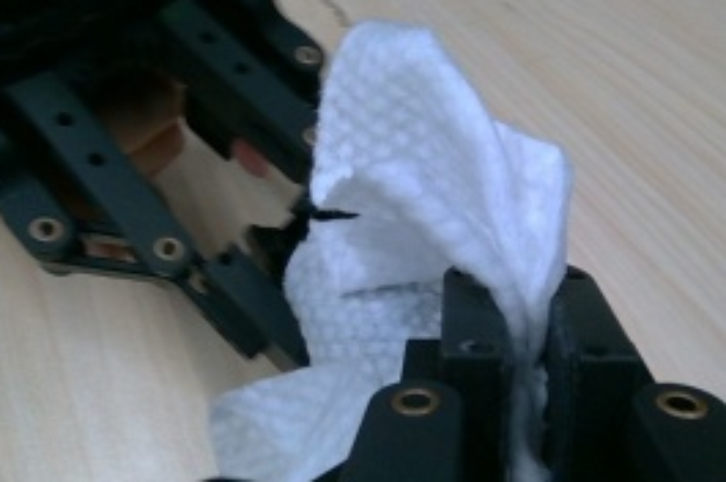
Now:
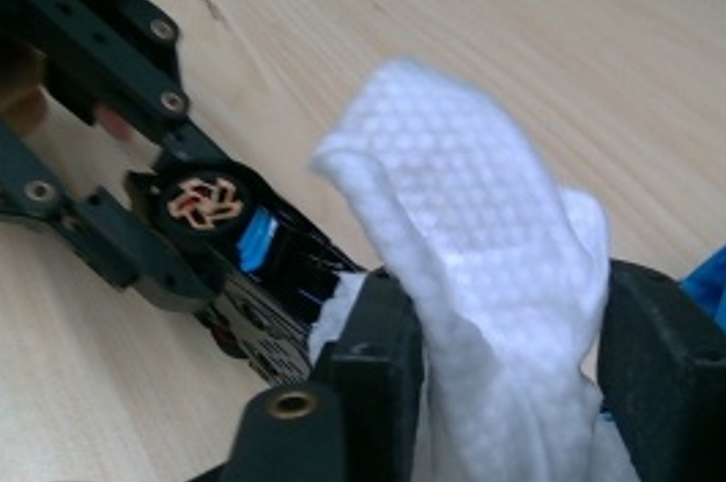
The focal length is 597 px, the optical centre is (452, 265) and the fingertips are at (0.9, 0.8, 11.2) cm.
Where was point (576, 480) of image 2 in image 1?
out of view
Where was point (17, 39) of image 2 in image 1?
[159, 72]
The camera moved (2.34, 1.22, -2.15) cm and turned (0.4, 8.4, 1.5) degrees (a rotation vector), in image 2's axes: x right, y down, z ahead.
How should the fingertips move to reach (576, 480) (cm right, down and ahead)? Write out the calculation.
In image 1: out of view, so can't triangulate
Estimated depth ≈ 9.2 cm
Right of the camera = (x − centre x) × depth / focal length = (576 − 452) × 9.2 / 597 = 1.9 cm
Down from the camera = (y − centre y) × depth / focal length = (480 − 265) × 9.2 / 597 = 3.3 cm
Offset = (right, down, depth) − fingertips = (1.9, 3.3, 9.2) − (0.9, 0.8, 11.2) = (1.0, 2.5, -2.0) cm
Between the fingers? no
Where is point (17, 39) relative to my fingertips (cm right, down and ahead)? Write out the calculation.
In image 1: (159, 72)
Lens distortion: too large to triangulate
Estimated depth ≈ 18.0 cm
Right of the camera ≈ -13.3 cm
Down from the camera ≈ -6.9 cm
Offset = (right, down, depth) − fingertips = (-13.3, -6.9, 18.0) − (0.9, 0.8, 11.2) = (-14.2, -7.7, 6.8) cm
Between the fingers? no
